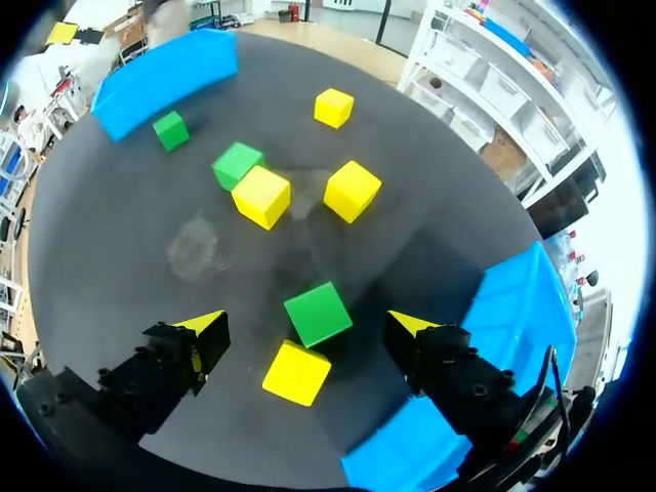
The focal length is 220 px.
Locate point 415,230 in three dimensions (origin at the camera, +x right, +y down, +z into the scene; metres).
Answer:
(0.085, -0.008, 0.171)

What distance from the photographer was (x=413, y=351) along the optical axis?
0.234ft

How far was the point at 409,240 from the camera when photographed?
16.7 centimetres

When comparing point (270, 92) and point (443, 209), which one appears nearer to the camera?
point (443, 209)

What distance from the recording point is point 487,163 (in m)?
0.22

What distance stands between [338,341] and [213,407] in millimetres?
107

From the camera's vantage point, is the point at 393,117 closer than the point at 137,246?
No

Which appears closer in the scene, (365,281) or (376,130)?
(365,281)

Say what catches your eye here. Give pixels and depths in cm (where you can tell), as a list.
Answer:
- yellow cube [295, 372]: 9.9 cm
- green cube [319, 315]: 11.3 cm
- counter [124, 236]

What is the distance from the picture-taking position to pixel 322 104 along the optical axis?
192 mm

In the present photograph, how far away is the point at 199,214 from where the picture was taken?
0.530 ft

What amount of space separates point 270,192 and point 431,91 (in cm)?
135.8

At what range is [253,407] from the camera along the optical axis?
0.369 feet

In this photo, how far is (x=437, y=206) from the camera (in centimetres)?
18.2

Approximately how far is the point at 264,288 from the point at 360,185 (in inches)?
3.86

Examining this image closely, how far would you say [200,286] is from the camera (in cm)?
14.1

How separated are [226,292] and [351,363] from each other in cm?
10.0

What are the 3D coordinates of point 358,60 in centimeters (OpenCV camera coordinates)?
(43.7, -180.4, 160.6)
